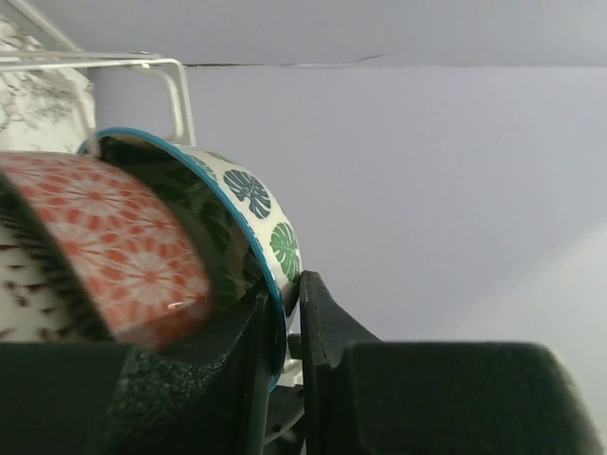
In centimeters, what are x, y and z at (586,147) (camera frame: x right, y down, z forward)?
(46.9, -14.3, 61.7)

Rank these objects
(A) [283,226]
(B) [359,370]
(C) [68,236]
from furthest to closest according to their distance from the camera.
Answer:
(A) [283,226] > (C) [68,236] > (B) [359,370]

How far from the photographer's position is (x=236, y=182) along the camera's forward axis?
0.120 meters

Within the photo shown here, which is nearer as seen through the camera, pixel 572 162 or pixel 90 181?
pixel 90 181

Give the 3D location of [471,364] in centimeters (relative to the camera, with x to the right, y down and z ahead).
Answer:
(1.5, 1.2, 3.3)

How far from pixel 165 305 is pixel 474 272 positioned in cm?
60.3

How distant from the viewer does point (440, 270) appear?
0.609 m

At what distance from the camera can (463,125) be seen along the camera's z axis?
23.86 inches

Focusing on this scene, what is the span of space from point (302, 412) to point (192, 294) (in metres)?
0.199

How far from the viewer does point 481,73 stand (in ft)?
1.987

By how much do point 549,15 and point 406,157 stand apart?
25.3 cm

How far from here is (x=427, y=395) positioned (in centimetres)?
3.1

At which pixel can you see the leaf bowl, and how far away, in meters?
[254,198], 0.122 meters

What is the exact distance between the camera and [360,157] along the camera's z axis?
60.1 cm

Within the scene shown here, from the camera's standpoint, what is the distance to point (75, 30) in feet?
1.505

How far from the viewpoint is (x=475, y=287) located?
2.008 ft

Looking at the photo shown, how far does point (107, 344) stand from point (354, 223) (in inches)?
22.74

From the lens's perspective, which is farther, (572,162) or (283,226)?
(572,162)

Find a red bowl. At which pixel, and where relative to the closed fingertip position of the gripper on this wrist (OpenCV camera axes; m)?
[122, 246], offset (-0.041, -0.015, -0.052)
